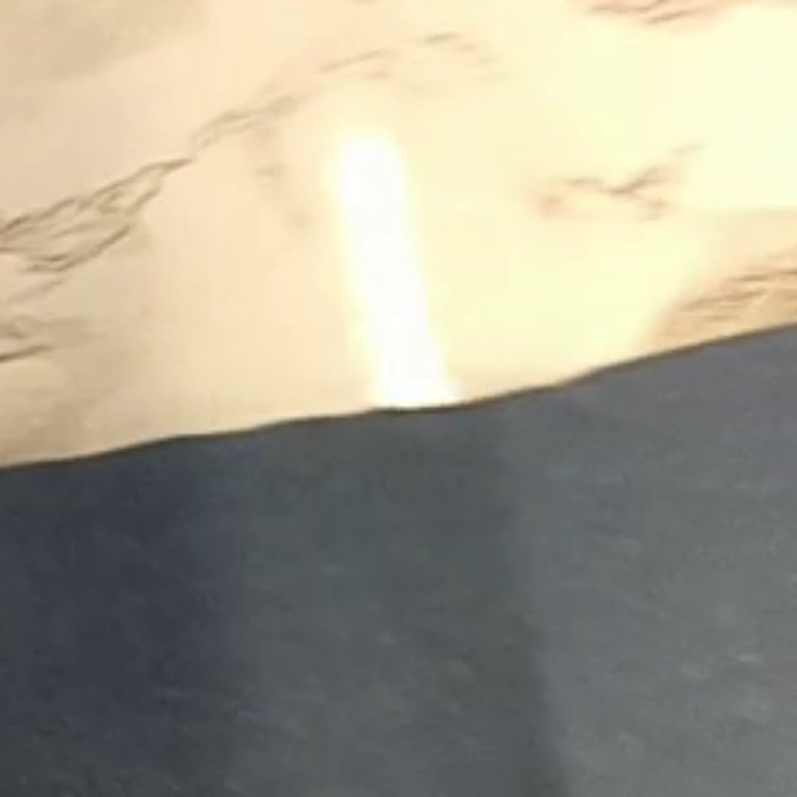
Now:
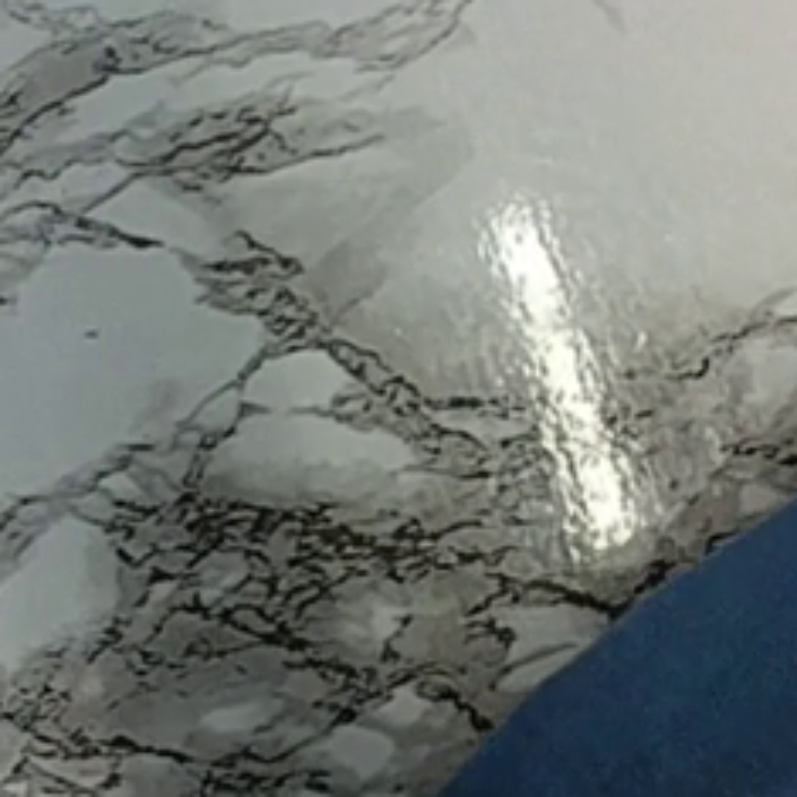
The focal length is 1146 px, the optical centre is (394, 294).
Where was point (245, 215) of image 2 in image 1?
out of view
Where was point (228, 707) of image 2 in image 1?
out of view
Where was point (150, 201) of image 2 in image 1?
out of view
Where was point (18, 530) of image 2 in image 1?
out of view
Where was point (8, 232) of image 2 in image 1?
out of view
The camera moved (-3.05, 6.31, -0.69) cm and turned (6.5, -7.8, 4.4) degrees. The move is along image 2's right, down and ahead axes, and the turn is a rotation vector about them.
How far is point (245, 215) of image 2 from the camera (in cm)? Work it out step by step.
Match in image 1: out of view, so can't triangulate
Estimated depth ≈ 20.2 cm
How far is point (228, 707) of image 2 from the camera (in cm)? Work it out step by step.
Match in image 1: out of view, so can't triangulate
Estimated depth ≈ 18.2 cm
